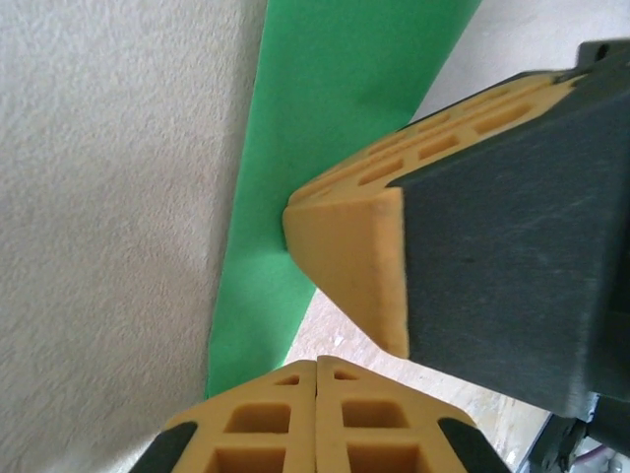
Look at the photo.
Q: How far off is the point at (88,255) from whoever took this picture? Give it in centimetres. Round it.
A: Roughly 7 cm.
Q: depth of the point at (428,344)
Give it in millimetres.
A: Roughly 73 mm.
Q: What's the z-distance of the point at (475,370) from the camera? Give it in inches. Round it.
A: Roughly 3 in.
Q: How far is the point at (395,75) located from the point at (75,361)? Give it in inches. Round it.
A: Roughly 4 in.
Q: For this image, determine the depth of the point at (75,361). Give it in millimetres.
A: Roughly 74 mm.
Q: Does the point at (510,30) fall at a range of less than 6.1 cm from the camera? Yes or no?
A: No.
